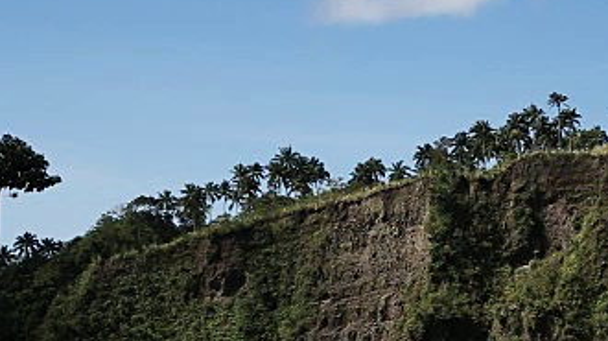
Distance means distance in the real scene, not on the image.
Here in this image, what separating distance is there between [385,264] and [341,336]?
13.2ft

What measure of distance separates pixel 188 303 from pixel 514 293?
20.6 metres

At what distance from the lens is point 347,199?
63046 mm

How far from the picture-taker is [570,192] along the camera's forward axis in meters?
54.5

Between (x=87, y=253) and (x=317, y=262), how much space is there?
711 inches

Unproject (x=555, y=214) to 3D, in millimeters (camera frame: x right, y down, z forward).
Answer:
(11097, 1953, 54640)

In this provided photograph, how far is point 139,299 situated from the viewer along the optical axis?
6937 centimetres

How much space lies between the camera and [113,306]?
69791 millimetres

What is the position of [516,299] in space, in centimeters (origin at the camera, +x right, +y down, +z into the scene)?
(913, 554, 5323)

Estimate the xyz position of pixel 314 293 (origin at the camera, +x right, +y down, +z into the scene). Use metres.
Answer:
(0.51, 6.19, 62.52)

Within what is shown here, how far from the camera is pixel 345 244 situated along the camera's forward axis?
62324 millimetres

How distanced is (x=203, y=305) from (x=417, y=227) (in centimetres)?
1371

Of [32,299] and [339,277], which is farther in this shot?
[32,299]

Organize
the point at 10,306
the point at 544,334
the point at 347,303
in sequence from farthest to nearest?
the point at 10,306 > the point at 347,303 > the point at 544,334

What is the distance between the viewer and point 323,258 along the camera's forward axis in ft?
207

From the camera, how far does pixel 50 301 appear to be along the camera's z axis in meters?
72.8

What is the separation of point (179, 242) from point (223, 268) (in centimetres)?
373

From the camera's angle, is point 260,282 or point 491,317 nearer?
point 491,317

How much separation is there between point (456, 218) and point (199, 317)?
1621 centimetres

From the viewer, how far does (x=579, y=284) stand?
167 ft

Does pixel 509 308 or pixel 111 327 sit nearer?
pixel 509 308

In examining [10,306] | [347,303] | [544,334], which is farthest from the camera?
[10,306]

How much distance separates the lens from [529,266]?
54.3m
